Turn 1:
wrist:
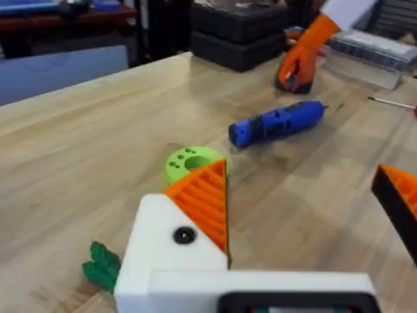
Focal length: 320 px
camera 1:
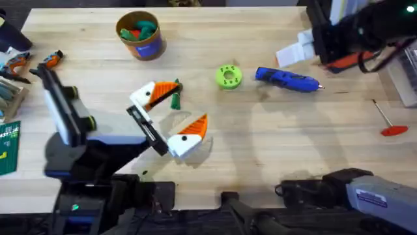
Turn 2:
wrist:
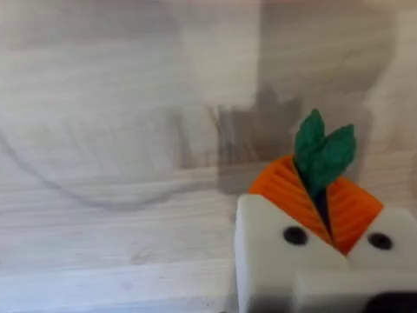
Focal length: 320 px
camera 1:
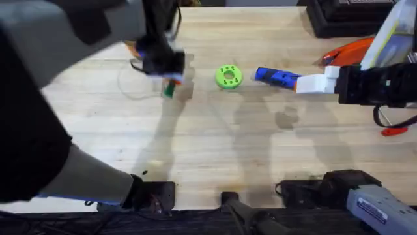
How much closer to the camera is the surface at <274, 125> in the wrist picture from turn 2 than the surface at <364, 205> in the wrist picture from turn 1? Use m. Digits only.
0.206
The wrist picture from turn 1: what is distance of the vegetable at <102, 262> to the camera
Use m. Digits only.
0.303
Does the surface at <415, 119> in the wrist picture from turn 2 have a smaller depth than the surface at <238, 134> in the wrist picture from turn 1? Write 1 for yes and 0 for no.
1
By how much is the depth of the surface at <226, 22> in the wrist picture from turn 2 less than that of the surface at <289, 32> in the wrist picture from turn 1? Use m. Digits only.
0.699
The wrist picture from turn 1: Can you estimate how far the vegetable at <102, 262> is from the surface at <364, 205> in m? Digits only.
0.339
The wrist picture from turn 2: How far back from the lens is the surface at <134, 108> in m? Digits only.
0.215
